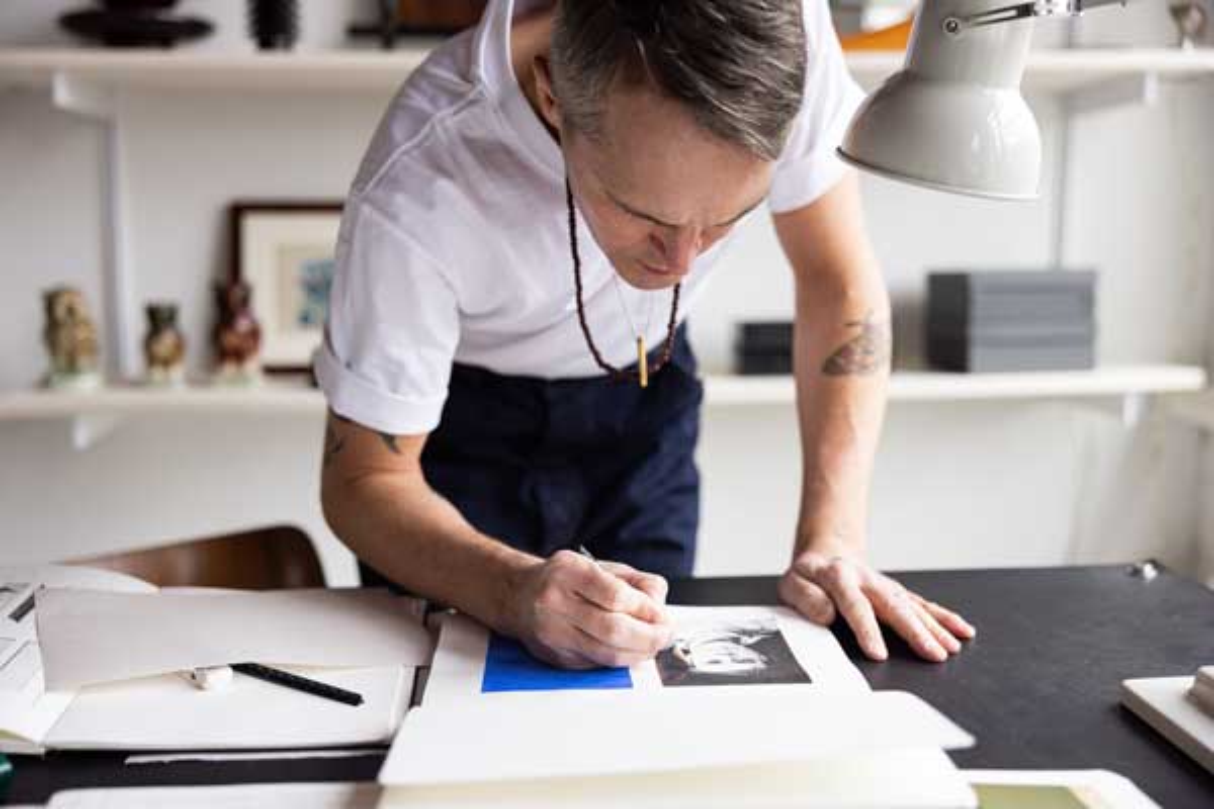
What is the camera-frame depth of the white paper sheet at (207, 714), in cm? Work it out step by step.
Edges: (57, 718), (407, 705)
Physical size across the view ≈ 24.1 cm
Size in pixels = √((407 - 57)² + (718 - 705)²) = 350 px
Focal length ≈ 1170 px
Distance = focal length · physical size / size in pixels = 1170 · 24.1 / 350 = 80.6 cm
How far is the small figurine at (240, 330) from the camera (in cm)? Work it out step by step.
Edges: (237, 279), (237, 383)
Physical size across the view ≈ 17.9 cm
Size in pixels = 383 - 279 = 104 px
Distance = focal length · physical size / size in pixels = 1170 · 17.9 / 104 = 201.4 cm
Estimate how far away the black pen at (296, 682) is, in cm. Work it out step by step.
Edges: (233, 664), (363, 702)
Physical size across the view ≈ 9.9 cm
Size in pixels = √((363 - 233)² + (702 - 664)²) = 135 px
Distance = focal length · physical size / size in pixels = 1170 · 9.9 / 135 = 85.8 cm
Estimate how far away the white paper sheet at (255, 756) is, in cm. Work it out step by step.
Edges: (124, 760), (385, 751)
Physical size across the view ≈ 17.0 cm
Size in pixels = √((385 - 124)² + (760 - 751)²) = 261 px
Distance = focal length · physical size / size in pixels = 1170 · 17.0 / 261 = 76.2 cm
